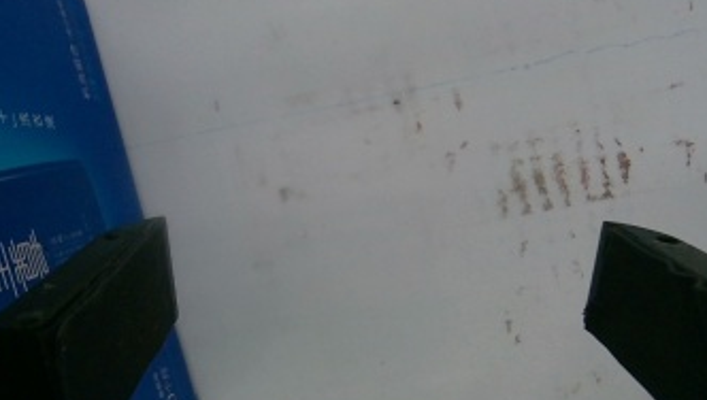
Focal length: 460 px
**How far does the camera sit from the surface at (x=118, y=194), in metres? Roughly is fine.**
approximately 0.22 metres

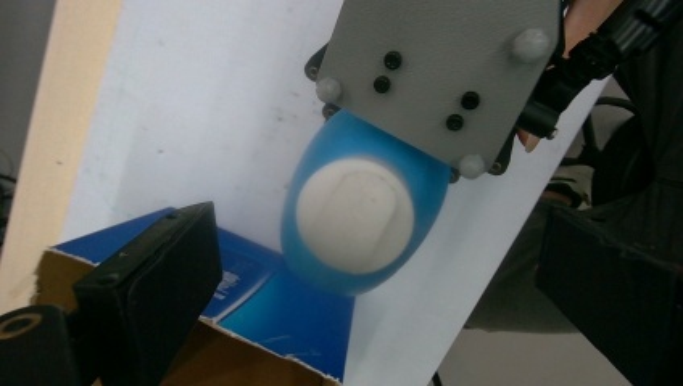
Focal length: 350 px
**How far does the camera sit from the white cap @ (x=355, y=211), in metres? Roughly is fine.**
approximately 0.10 metres

